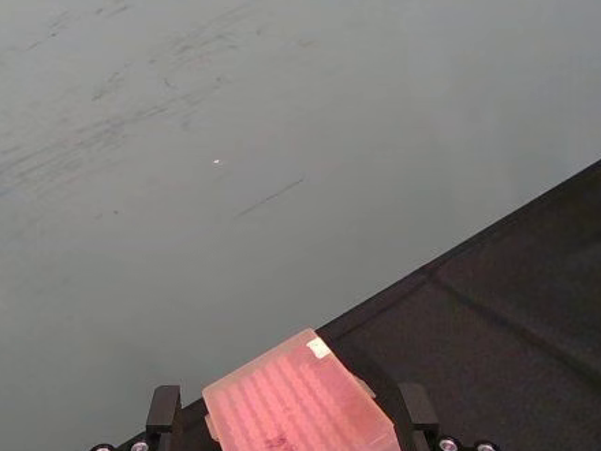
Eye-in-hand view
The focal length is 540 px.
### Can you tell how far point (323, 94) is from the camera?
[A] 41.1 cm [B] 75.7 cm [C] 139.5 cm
B

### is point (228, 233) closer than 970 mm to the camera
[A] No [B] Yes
B

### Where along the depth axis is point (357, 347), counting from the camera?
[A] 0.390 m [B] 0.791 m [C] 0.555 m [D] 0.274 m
A

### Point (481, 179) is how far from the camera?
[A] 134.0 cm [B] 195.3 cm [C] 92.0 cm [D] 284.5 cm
C

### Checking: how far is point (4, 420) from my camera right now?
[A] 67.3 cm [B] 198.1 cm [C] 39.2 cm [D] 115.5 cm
A

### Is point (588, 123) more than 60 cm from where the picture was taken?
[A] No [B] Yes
B

